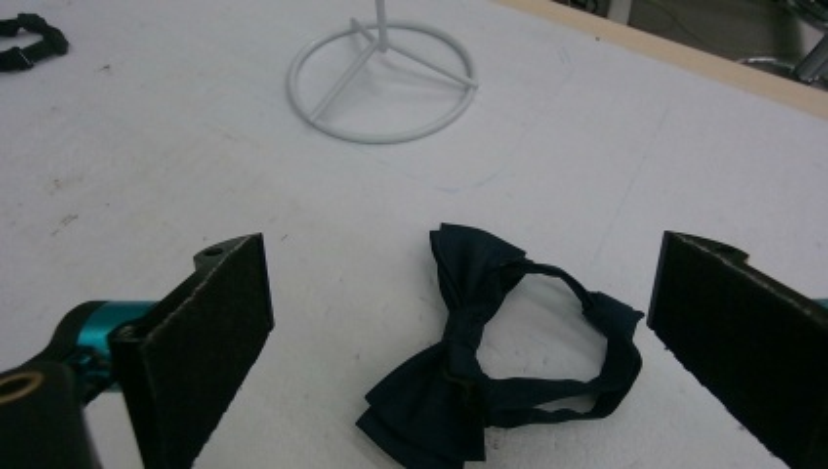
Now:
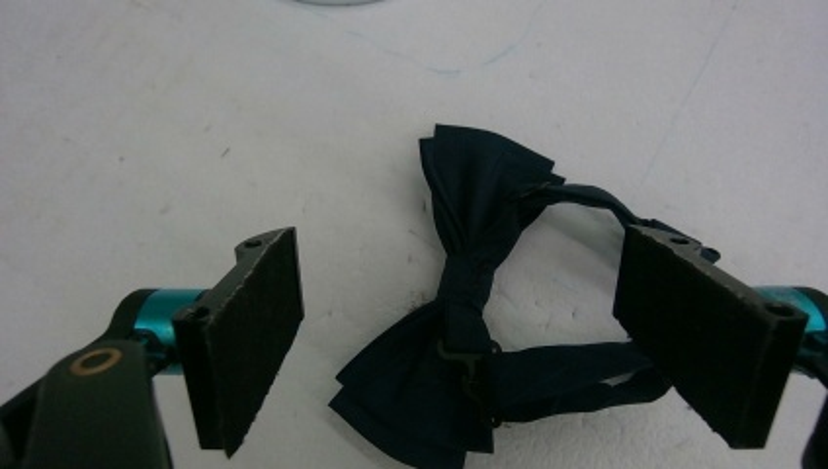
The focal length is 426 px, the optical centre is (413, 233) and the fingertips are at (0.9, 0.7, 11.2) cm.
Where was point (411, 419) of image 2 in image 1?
[421, 433]
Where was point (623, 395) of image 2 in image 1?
[583, 414]
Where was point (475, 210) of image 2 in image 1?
[470, 279]
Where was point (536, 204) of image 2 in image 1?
[512, 273]
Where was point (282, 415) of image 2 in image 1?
[314, 436]
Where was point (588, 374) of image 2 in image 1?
[554, 395]
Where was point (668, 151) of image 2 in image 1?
[607, 248]
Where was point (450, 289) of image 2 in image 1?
[451, 333]
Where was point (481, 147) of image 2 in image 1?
[473, 238]
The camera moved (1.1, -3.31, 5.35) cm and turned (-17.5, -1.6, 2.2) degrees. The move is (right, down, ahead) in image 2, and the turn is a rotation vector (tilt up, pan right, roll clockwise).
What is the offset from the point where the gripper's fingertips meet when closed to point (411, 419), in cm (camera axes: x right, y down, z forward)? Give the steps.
Match in image 1: (421, 433)
Lens distortion: small
Without the rotation = (421, 433) rotated by (17.5, 1.6, -2.2) degrees = (436, 290)
Parallax in y = 290 - 419 = -129 px
Pixels from centre = 290 - 233 = 57 px
Depth = (focal length * move down - pixels from centre * move ahead) / parallax = (426 * (-3.31) - 57 * 5.35) / (-129) = (-1410.06 - 304.95) / (-129) = -1715.01 / (-129) = 13.3 cm
Right of the camera = (x - centre x) * depth / focal length = (411 - 413) * 13.3 / 426 = -0.1 cm
Down from the camera = (y - centre y) * depth / focal length = (419 - 233) * 13.3 / 426 = 5.8 cm
From the fingertips = (right, down, depth) - fingertips = (-0.1, 5.8, 13.3) - (0.9, 0.7, 11.2) = (-1.0, 5.1, 2.1) cm
Is that point where the fingertips would close? no
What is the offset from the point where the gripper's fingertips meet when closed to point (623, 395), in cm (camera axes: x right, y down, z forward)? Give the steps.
Match in image 1: (583, 414)
Lens distortion: small
Without the rotation = (583, 414) rotated by (17.5, 1.6, -2.2) degrees = (588, 269)
Parallax in y = 269 - 395 = -126 px
Pixels from centre = 269 - 233 = 36 px
Depth = (focal length * move down - pixels from centre * move ahead) / parallax = (426 * (-3.31) - 36 * 5.35) / (-126) = (-1410.06 - 192.6) / (-126) = -1602.66 / (-126) = 12.7 cm
Right of the camera = (x - centre x) * depth / focal length = (623 - 413) * 12.7 / 426 = 6.3 cm
Down from the camera = (y - centre y) * depth / focal length = (395 - 233) * 12.7 / 426 = 4.8 cm
From the fingertips = (right, down, depth) - fingertips = (6.3, 4.8, 12.7) - (0.9, 0.7, 11.2) = (5.4, 4.1, 1.5) cm
Is that point where the fingertips would close? no
